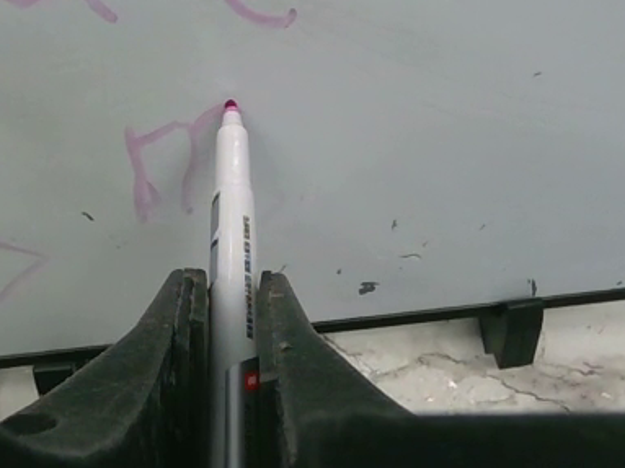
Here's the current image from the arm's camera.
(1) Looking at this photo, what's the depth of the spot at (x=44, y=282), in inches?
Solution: 8.5 inches.
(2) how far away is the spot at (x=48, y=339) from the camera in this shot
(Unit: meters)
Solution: 0.232 meters.
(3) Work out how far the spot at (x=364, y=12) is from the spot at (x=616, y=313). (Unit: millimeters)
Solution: 180 millimeters.
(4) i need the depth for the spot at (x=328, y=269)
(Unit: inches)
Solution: 9.0 inches.
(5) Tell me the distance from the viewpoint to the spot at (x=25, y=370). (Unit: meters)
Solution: 0.256 meters.
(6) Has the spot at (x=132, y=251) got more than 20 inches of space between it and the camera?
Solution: No.
